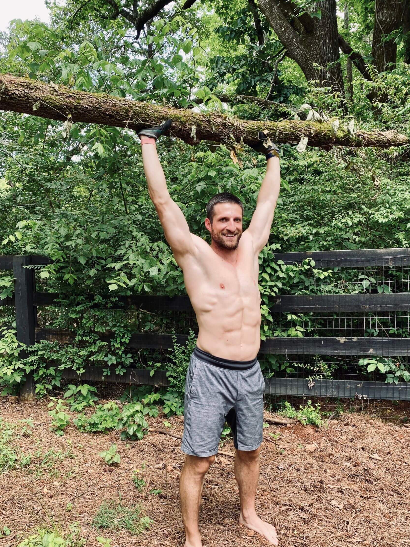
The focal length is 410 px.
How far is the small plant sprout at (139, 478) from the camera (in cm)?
314.3
